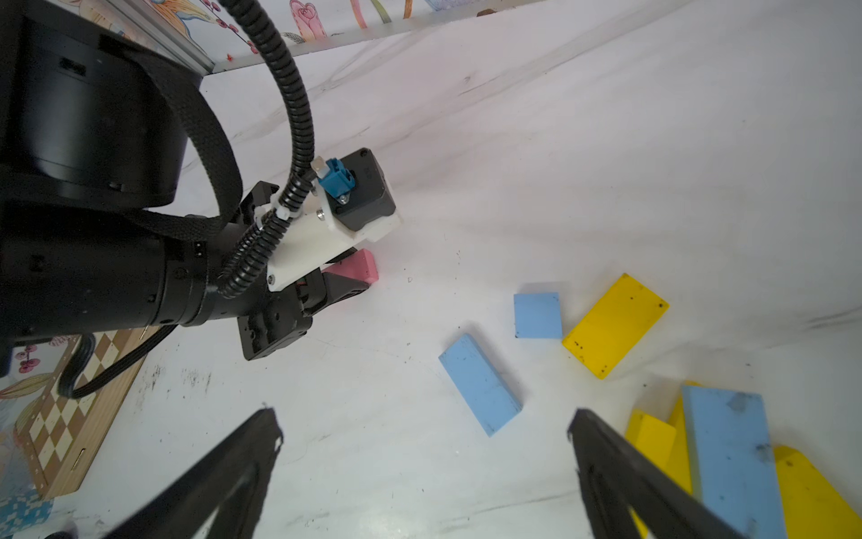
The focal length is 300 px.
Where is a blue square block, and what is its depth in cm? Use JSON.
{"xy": [538, 315], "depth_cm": 21.3}
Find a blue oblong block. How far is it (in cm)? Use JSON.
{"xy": [479, 383], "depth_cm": 21.5}
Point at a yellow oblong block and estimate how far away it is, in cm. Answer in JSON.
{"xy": [615, 325], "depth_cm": 19.3}
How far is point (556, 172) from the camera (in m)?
0.251
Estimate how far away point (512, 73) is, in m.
0.294
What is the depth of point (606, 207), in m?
0.229
